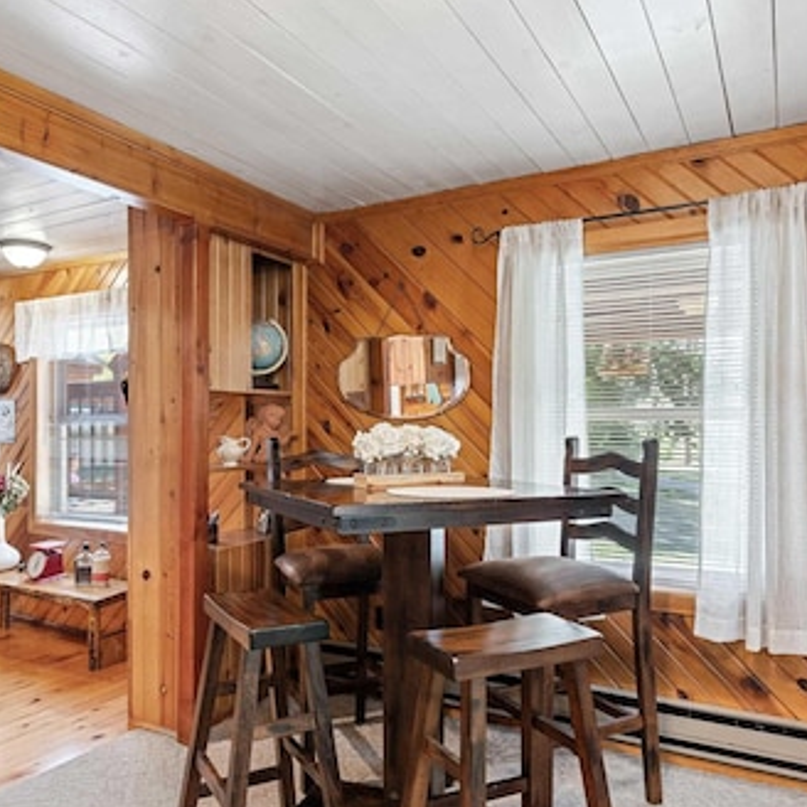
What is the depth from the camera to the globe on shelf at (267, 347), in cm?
359.0
